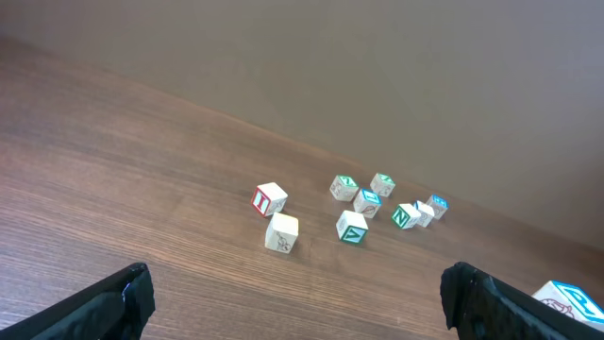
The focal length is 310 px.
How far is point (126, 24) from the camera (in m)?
0.532
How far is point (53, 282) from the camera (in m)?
0.229
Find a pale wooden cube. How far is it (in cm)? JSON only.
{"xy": [353, 229], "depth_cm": 40.1}
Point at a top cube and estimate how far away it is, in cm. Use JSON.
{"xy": [382, 184], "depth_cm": 55.5}
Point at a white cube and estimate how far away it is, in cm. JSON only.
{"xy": [281, 230], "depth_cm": 33.5}
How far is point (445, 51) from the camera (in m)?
0.550
